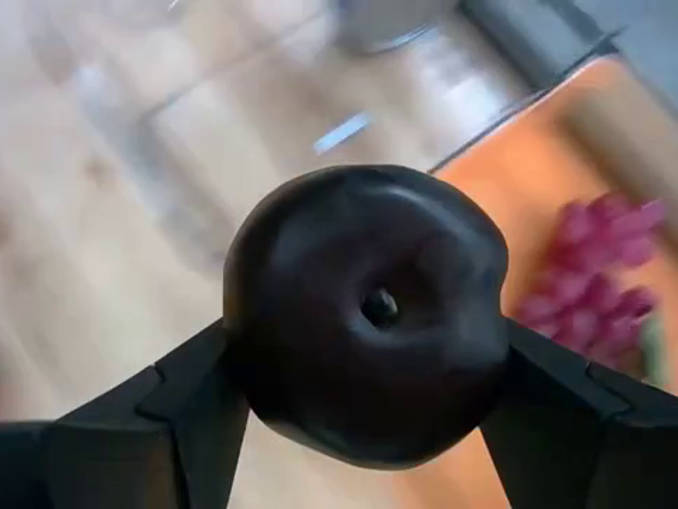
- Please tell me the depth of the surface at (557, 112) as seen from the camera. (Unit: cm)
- The surface at (557, 112) appears at a camera distance of 31.4 centimetres.
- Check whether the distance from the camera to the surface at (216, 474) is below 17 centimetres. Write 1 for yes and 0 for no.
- 1
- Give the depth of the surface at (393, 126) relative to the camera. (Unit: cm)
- The surface at (393, 126) sits 31.5 centimetres from the camera.
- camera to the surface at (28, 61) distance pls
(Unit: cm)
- From the lens, the surface at (28, 61) is about 29.1 centimetres away.
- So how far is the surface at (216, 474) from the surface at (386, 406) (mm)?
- In the real scene, the surface at (216, 474) and the surface at (386, 406) are separated by 31 millimetres, point to point.
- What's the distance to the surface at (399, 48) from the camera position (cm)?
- Looking through the camera, the surface at (399, 48) is about 33.2 centimetres away.
